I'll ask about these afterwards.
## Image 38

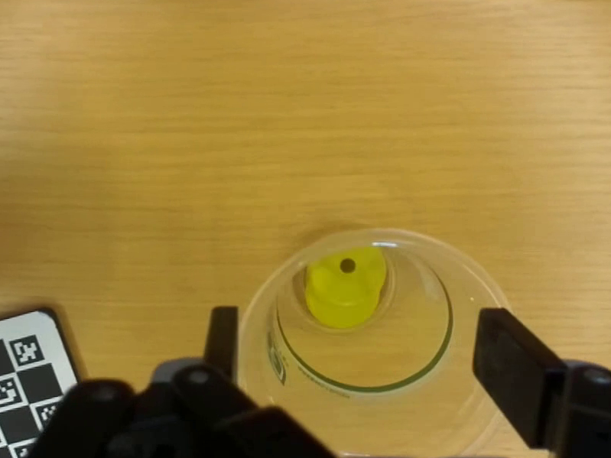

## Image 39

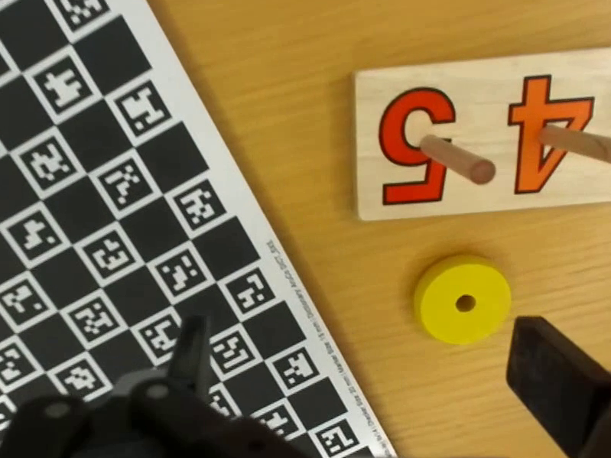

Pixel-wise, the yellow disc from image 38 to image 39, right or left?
Right
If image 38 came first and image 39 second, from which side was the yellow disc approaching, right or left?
Left
